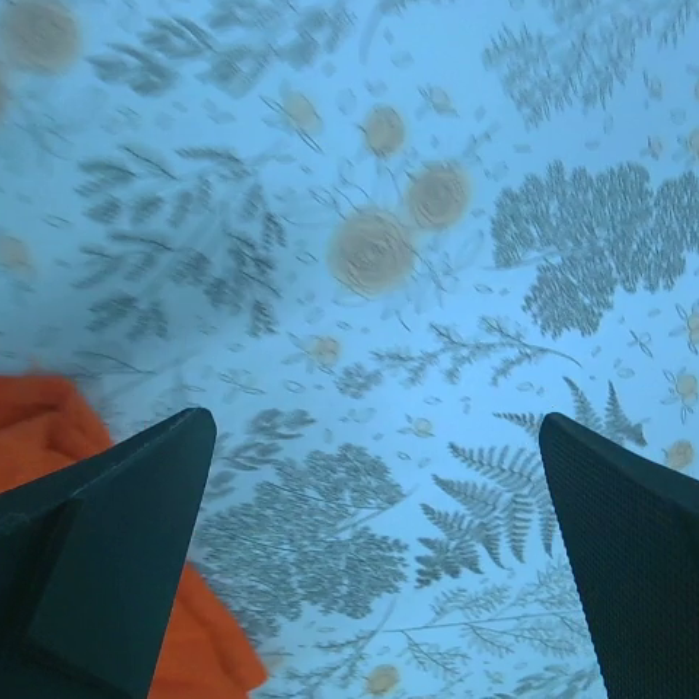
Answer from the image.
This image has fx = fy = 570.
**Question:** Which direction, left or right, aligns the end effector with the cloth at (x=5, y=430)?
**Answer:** Looks like left.

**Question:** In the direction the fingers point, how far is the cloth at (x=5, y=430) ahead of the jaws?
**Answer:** 0.043 m.

